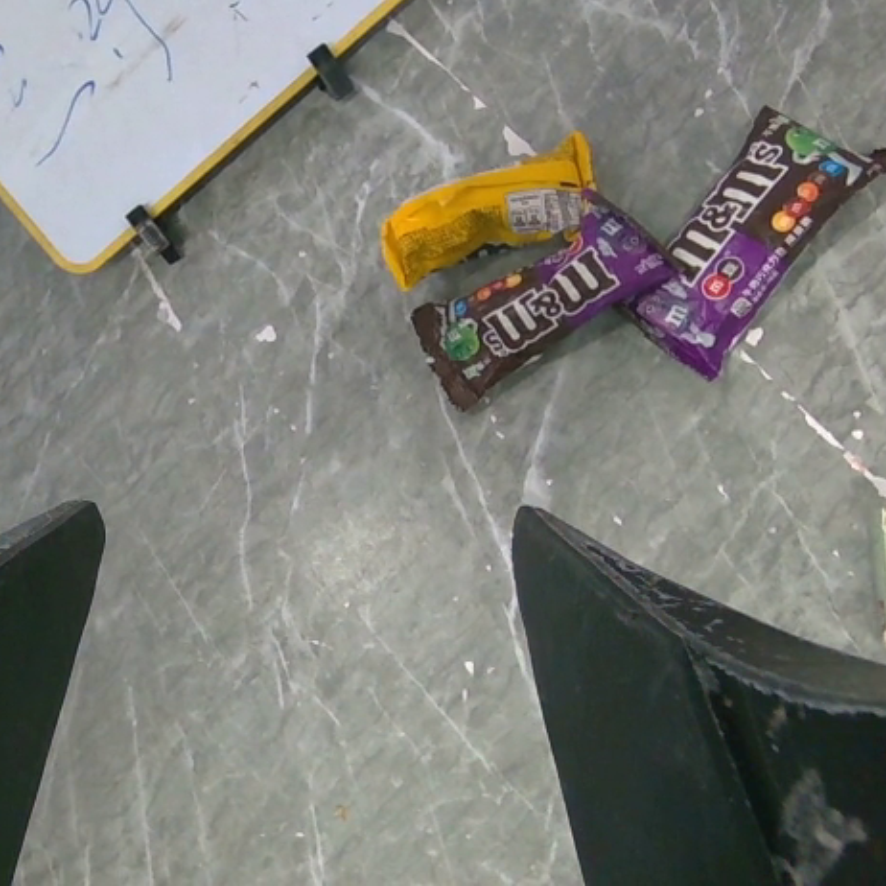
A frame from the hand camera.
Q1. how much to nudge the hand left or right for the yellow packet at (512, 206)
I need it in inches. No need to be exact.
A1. 3 inches to the right.

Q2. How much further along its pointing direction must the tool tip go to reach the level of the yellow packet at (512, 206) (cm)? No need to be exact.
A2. ~24 centimeters.

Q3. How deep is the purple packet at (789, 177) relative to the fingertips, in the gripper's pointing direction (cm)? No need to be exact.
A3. ~22 centimeters.

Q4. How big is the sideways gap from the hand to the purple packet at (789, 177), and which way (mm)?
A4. 196 millimeters to the right.

